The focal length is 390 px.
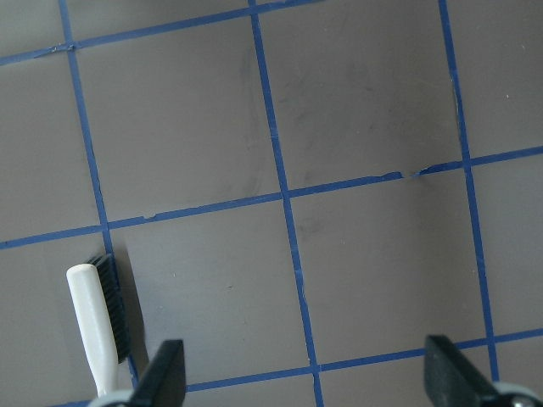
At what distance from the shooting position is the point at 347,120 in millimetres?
505

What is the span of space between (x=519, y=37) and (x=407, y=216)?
0.27 meters

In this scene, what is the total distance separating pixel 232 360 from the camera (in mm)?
533

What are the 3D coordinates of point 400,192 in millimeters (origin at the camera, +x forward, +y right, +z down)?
(510, 161, -11)

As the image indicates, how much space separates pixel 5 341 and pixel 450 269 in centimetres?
61.3

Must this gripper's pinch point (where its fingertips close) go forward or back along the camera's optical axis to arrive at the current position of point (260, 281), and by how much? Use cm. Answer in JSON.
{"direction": "forward", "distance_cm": 36.4}

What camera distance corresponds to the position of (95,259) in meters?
0.52

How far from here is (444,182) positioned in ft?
1.67

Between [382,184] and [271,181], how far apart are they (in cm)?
14.5

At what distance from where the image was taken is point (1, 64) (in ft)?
1.66

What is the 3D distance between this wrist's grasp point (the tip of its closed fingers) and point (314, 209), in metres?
0.36

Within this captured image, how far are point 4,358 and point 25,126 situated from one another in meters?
0.32

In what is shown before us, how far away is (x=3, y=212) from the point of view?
0.52m

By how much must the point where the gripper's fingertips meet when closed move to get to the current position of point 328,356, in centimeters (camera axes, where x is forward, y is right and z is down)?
(36.9, 6.0, 15.0)

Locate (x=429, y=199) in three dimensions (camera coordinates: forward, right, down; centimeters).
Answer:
(51.0, 19.9, -0.1)

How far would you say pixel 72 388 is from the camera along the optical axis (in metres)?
0.54

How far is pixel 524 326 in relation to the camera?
20.46 inches

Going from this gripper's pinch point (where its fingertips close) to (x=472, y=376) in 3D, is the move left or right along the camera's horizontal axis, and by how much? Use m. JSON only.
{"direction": "right", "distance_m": 0.047}

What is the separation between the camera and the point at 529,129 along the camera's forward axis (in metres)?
0.50

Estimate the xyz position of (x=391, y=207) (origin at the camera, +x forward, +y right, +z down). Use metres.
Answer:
(0.512, 0.150, 0.009)

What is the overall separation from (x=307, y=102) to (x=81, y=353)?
1.500 feet

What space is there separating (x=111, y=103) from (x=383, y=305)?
1.461 ft
